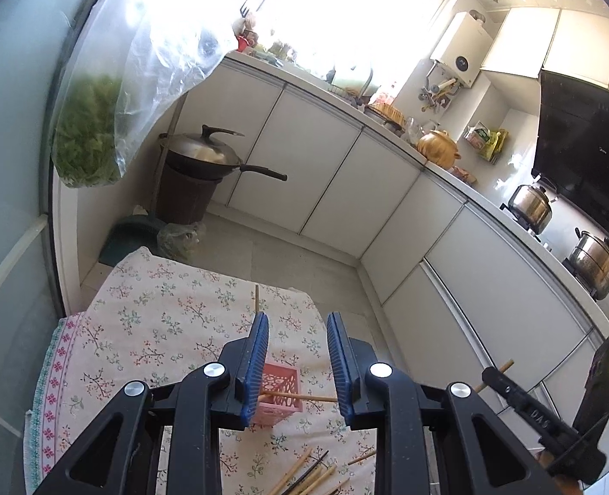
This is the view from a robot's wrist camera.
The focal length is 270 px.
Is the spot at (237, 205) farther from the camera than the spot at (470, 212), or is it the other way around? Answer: spot at (237, 205)
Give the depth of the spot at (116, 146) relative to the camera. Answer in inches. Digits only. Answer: 6.6
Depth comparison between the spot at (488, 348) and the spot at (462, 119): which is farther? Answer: spot at (462, 119)
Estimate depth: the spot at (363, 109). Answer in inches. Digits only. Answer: 53.9
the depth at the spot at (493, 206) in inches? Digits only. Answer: 31.5
